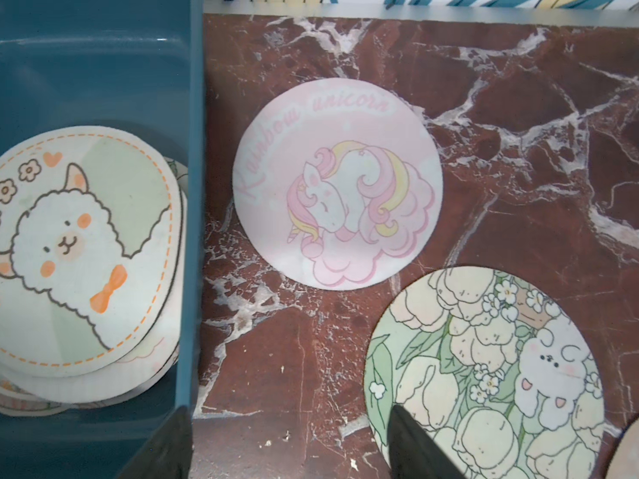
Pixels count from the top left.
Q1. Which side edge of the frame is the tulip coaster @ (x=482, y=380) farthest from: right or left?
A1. left

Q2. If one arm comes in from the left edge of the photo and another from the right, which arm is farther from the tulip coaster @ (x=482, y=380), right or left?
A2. left

